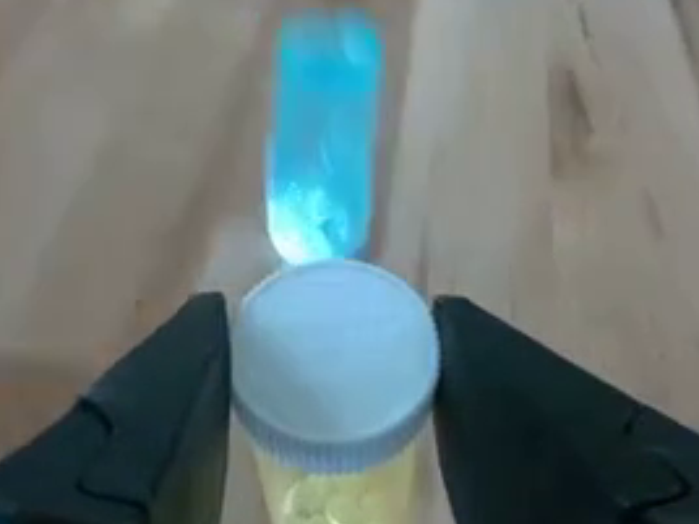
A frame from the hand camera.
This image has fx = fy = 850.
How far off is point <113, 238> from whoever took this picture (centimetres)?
The distance between the lens and point <113, 238> is 21.8 cm.
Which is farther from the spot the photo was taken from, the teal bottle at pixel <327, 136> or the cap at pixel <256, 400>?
Out of the teal bottle at pixel <327, 136> and the cap at pixel <256, 400>, the one further from the camera is the teal bottle.
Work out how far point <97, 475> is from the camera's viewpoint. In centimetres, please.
The depth of point <97, 475> is 6.2 cm.
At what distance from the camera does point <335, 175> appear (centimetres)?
Seen from the camera, point <335, 175> lies at a depth of 19.8 cm.
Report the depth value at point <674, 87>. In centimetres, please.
Point <674, 87> is at a depth of 27.3 cm.
